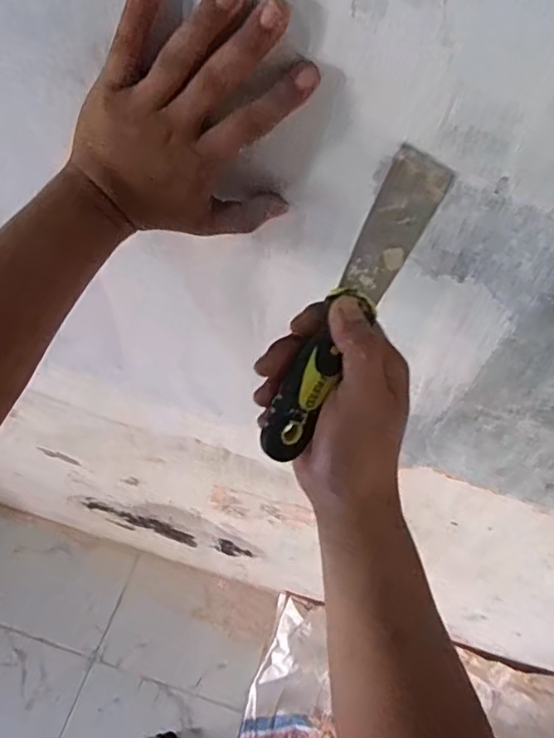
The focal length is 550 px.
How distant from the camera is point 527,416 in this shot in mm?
502

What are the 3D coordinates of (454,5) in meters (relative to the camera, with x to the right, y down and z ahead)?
(0.081, -0.166, 0.253)

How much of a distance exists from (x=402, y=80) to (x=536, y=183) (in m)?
0.097

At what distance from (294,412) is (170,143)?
17.4 centimetres

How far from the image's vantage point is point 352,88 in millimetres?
302

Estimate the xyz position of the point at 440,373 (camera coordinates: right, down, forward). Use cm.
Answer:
(14.3, 0.4, 48.6)

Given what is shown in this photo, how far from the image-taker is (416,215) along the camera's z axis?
1.077 ft

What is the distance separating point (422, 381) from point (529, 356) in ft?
0.317

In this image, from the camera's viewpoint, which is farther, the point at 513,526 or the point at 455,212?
the point at 513,526

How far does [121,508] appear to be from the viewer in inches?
46.59

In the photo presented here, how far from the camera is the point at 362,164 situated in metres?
0.339

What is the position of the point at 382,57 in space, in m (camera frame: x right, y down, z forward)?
(0.054, -0.159, 0.283)

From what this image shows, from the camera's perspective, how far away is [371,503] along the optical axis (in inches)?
13.44

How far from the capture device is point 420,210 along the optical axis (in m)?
0.328

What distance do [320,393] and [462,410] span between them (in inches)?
9.97

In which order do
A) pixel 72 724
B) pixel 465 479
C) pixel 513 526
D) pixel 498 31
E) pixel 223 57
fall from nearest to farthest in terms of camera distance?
1. pixel 498 31
2. pixel 223 57
3. pixel 465 479
4. pixel 513 526
5. pixel 72 724

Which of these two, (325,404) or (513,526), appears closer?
(325,404)

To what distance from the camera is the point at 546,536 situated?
0.703 meters

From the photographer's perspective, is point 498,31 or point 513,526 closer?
point 498,31

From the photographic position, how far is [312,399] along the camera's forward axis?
12.80 inches

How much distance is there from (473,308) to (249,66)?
0.230 metres

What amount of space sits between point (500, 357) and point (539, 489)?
235mm

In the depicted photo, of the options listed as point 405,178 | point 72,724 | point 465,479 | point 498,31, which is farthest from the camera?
point 72,724
